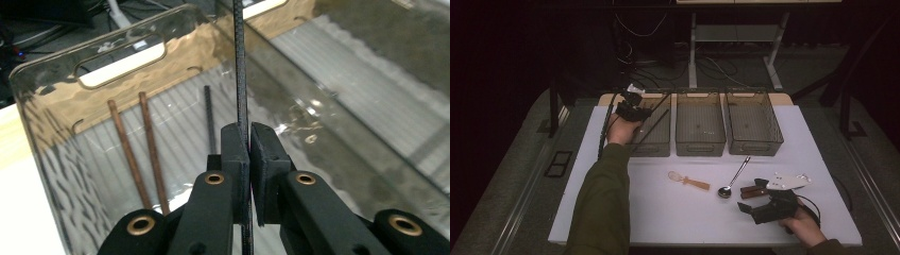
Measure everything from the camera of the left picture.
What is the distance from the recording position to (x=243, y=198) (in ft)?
0.26

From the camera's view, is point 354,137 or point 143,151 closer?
point 354,137

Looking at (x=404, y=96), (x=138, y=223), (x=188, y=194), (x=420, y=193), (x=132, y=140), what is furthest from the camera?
(x=404, y=96)

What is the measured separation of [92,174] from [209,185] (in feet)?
0.58

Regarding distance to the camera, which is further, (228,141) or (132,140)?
(132,140)

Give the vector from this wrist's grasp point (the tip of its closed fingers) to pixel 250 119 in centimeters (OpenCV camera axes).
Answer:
(1.6, -1.5, 11.6)

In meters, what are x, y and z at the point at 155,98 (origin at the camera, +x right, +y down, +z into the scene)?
(-0.074, -0.031, 0.244)

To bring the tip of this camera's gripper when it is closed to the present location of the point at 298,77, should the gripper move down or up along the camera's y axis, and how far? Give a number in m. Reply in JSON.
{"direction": "up", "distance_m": 0.044}

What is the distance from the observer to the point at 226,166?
78mm

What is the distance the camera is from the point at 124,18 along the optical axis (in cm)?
140.9

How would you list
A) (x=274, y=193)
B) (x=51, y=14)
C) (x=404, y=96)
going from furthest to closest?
(x=51, y=14) > (x=404, y=96) > (x=274, y=193)

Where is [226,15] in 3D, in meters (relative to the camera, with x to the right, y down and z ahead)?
(0.001, -0.102, 0.210)

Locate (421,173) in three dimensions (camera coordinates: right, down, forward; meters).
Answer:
(0.110, 0.026, 0.127)

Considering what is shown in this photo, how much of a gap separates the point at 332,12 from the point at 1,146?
1.355 ft

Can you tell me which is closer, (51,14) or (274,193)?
(274,193)

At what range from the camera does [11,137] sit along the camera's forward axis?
23.9 cm

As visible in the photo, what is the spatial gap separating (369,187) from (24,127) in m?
0.21

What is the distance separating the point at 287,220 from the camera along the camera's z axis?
0.07 meters

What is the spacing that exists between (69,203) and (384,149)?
18.9 centimetres

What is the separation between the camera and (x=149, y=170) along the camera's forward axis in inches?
8.05

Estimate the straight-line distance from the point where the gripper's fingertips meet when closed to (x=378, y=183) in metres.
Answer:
0.09

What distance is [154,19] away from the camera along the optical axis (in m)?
0.20

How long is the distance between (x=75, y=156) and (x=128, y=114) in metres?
0.06

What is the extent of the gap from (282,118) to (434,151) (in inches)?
6.45

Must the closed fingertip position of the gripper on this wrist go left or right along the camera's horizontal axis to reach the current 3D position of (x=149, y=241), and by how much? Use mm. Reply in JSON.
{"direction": "left", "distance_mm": 27}

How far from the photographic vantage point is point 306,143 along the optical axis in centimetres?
17.4

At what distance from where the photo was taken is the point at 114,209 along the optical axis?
188mm
